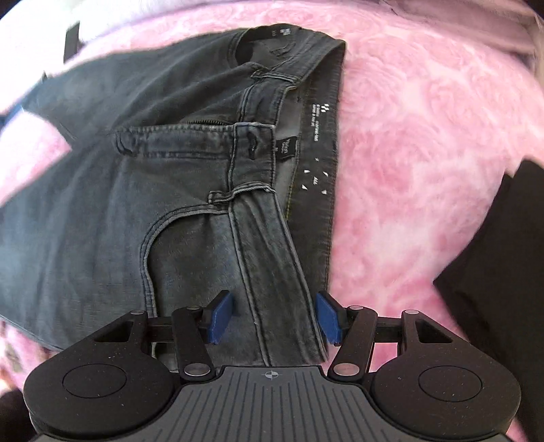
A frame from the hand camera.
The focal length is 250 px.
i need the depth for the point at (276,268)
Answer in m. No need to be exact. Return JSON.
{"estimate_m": 0.17}

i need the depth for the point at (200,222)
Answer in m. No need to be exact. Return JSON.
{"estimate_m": 0.19}

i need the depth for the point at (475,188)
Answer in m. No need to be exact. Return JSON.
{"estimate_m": 0.19}

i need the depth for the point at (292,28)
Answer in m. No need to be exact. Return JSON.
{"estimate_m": 0.25}

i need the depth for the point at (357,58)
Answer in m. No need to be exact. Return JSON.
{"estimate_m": 0.26}

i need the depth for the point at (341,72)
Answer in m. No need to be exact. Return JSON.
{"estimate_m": 0.26}

